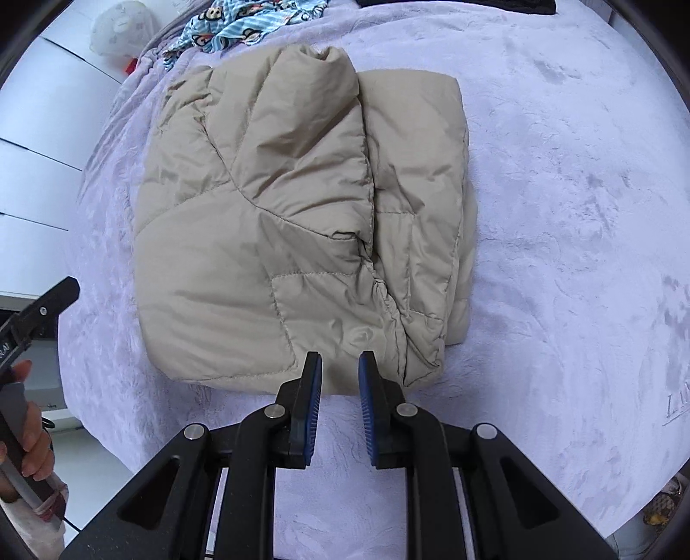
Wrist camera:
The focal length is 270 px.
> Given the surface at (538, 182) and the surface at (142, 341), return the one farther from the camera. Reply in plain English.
Of the surface at (538, 182) and the surface at (142, 341), the more remote from the camera is the surface at (142, 341).
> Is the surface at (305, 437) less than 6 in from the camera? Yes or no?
Yes
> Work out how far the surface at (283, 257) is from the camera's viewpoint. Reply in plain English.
The surface at (283, 257) sits 5.6 in from the camera.
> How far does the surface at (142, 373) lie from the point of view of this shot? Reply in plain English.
The distance between the lens and the surface at (142, 373) is 10.9 in.
